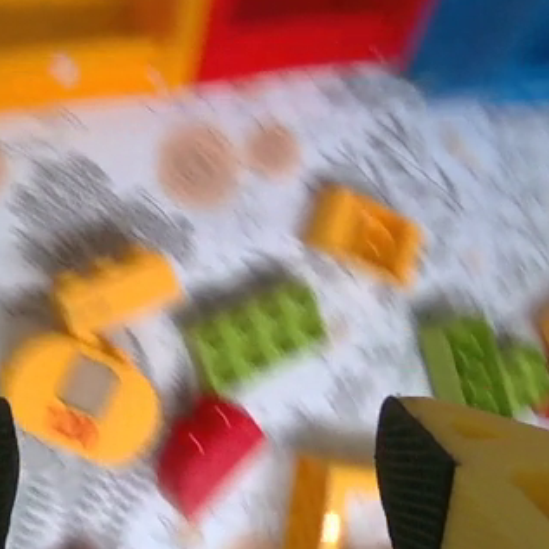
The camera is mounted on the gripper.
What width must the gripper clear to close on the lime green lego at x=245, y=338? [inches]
1.3
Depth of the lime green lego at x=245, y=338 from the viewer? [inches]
12.0
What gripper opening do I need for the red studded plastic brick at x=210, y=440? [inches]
1.3
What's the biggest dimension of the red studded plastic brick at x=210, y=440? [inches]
1.9
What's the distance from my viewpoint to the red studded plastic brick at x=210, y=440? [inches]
11.1
